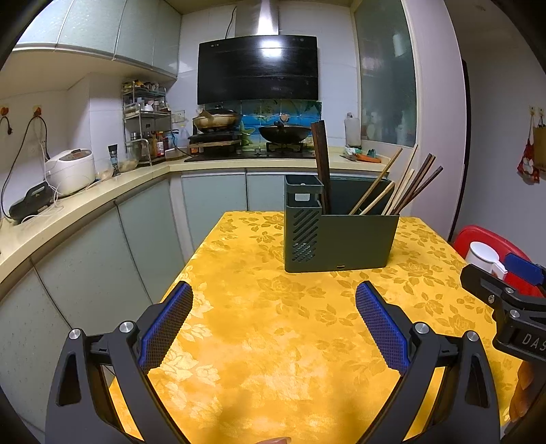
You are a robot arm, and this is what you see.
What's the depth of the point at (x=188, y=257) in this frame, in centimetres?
128.3 cm.

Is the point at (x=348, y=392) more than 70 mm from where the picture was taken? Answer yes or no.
Yes.

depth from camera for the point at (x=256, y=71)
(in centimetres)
114.3 cm.

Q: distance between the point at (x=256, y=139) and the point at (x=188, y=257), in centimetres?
96.8 cm.

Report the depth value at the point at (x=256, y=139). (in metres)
1.479 m.

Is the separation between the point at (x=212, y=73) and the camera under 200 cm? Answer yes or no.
Yes.

